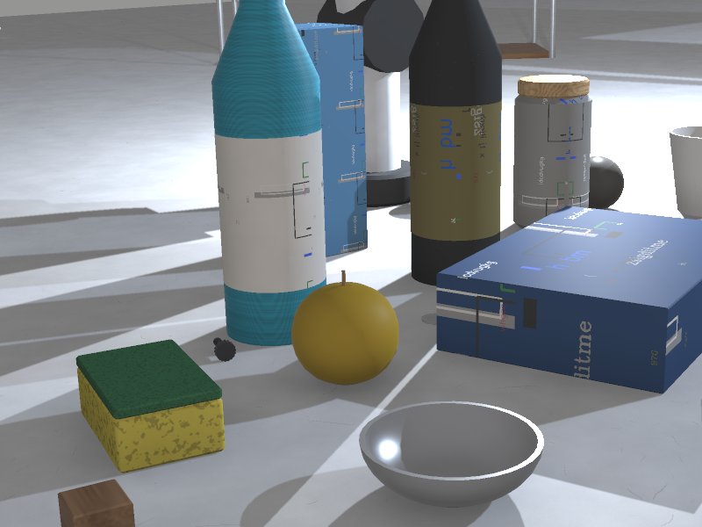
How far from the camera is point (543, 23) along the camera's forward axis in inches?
152.96

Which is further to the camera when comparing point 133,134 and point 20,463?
point 133,134

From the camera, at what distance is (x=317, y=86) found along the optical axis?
2.513 ft

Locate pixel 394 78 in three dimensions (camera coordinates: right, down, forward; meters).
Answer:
(0.047, -0.201, 1.196)

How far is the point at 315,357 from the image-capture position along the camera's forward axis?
690 millimetres

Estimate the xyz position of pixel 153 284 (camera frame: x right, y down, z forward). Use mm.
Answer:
(-170, 18, 945)

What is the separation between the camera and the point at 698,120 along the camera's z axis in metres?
1.716

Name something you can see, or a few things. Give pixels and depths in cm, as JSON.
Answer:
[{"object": "box", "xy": [582, 298], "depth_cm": 70.1}, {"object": "ball", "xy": [604, 183], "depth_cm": 113.0}]

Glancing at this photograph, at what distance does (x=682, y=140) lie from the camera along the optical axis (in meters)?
1.108

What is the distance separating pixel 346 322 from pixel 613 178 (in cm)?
54.2

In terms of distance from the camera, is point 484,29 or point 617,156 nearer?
point 484,29

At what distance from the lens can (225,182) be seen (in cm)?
77.0

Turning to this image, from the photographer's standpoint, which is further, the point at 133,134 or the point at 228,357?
the point at 133,134

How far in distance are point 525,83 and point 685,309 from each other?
1.319 feet

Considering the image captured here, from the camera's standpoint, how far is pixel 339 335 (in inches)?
26.82

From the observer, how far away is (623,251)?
796 millimetres

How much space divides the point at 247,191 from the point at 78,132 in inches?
42.73

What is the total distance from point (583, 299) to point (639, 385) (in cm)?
6.4
